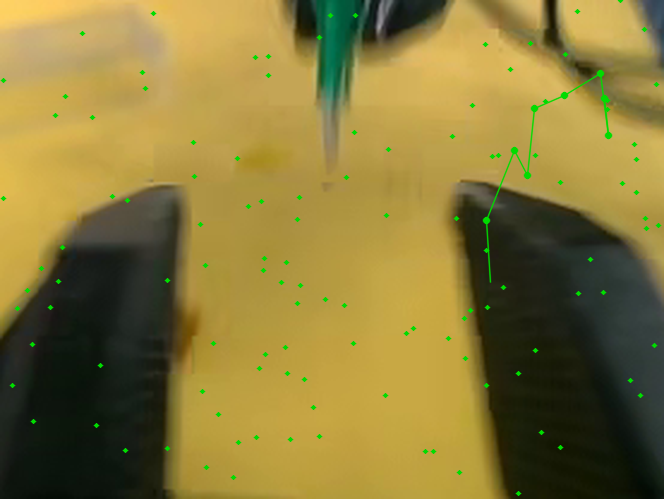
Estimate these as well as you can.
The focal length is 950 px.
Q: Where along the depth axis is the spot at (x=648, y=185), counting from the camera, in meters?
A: The spot at (x=648, y=185) sits about 0.353 metres away.
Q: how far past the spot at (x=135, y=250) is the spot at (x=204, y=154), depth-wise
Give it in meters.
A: Just about 0.261 metres.
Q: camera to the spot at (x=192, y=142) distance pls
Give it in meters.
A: Somewhere near 0.345 metres.
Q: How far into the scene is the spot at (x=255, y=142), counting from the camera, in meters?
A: That's 0.349 metres.
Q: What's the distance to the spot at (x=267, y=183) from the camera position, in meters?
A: 0.331 metres or so.
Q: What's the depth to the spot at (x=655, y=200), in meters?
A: That's 0.348 metres.
